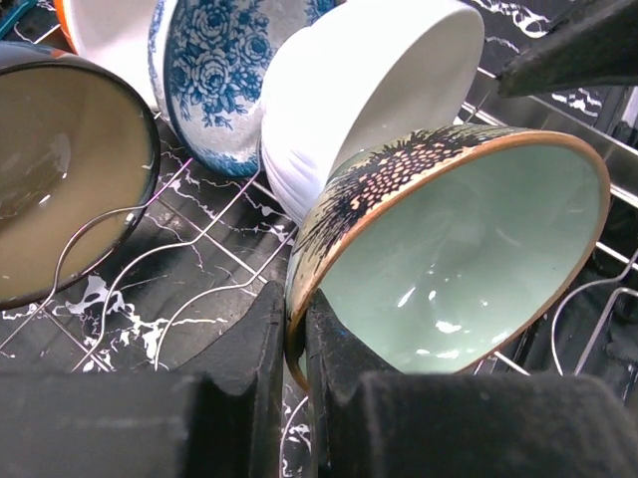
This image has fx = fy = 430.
Input: Where along the depth axis is point (138, 454), counting from the camera?
Output: approx. 2.9 centimetres
Input: Which is the more distant of point (69, 215) and point (224, 254)?
Output: point (224, 254)
Input: For point (401, 47) and point (300, 329), how much farther from the camera is the first?
Output: approx. 4.0 centimetres
Input: Is point (530, 124) nearer to the camera than point (405, 137), or the other way round?
Output: point (405, 137)
Input: So how far is point (401, 47) from point (224, 254)?
Output: approx. 17.7 centimetres
